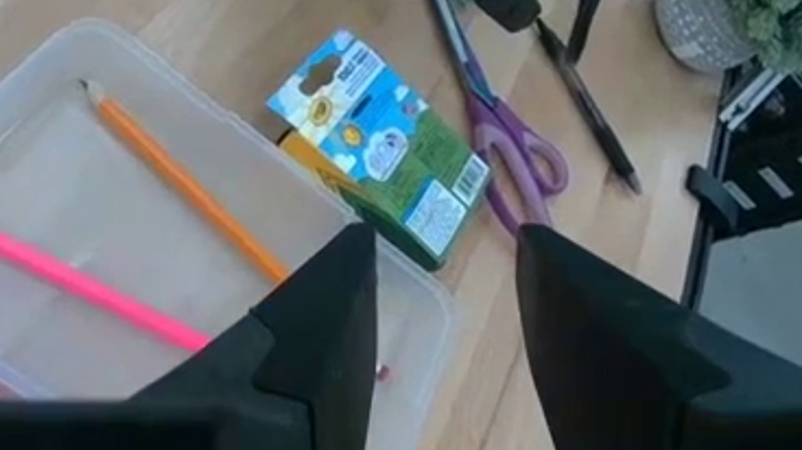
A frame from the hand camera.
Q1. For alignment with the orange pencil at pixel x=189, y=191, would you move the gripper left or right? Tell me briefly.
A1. Left, no doubt.

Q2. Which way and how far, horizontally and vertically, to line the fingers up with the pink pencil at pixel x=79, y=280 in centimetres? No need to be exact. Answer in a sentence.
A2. 13 centimetres to the left and 9 centimetres down should do it.

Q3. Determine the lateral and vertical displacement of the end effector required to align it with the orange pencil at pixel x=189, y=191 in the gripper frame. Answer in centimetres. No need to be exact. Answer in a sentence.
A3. Aligning the claw with the orange pencil at pixel x=189, y=191 in gripper coordinates takes 10 centimetres to the left and 7 centimetres down.

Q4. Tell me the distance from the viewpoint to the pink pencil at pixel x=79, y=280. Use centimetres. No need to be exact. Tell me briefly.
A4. Estimated at 27 centimetres.

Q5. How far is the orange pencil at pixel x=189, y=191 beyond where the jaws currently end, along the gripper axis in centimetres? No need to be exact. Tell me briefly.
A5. 19 centimetres from the fingertips.

